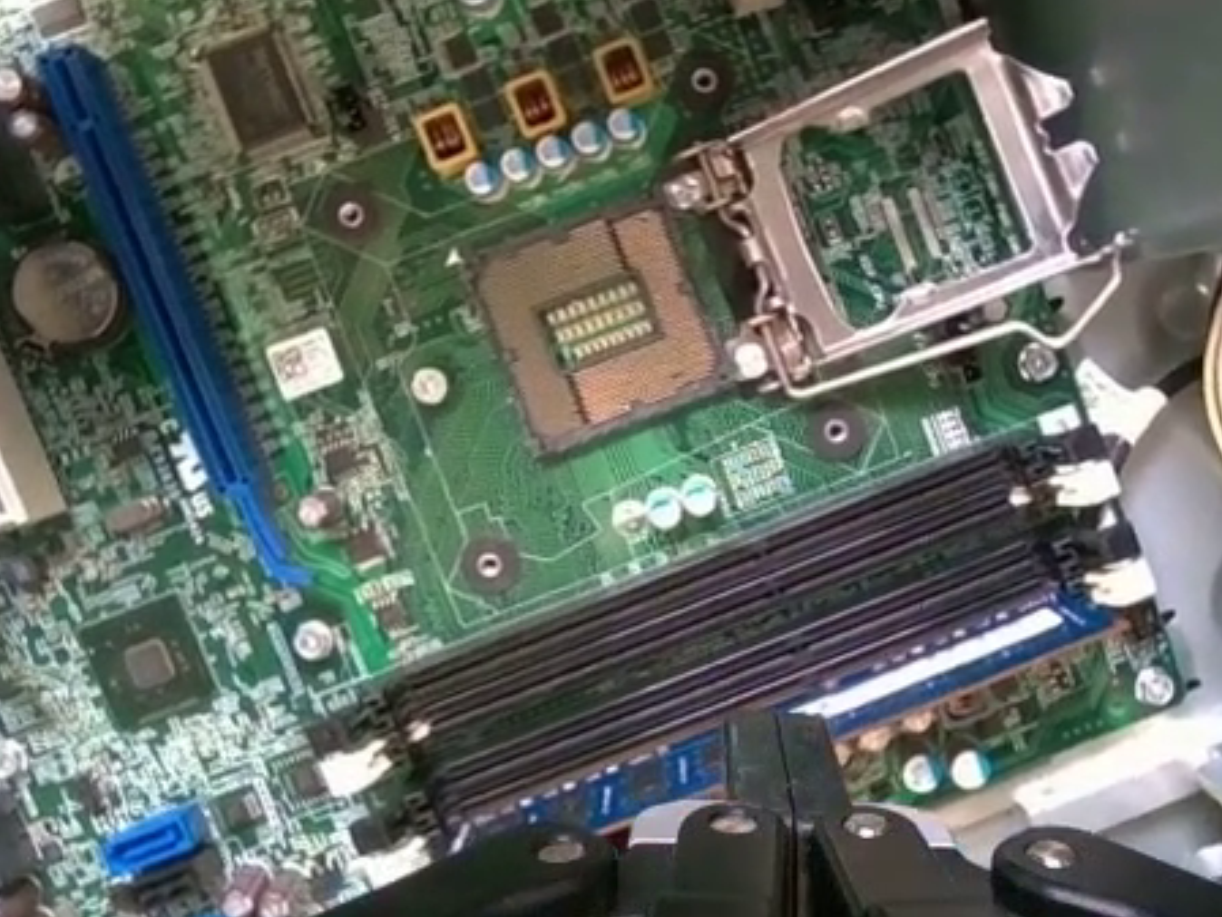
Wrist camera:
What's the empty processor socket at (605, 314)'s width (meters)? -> The empty processor socket at (605, 314): about 0.039 meters.
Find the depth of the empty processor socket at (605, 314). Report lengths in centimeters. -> The empty processor socket at (605, 314) sits about 21.5 centimeters away.
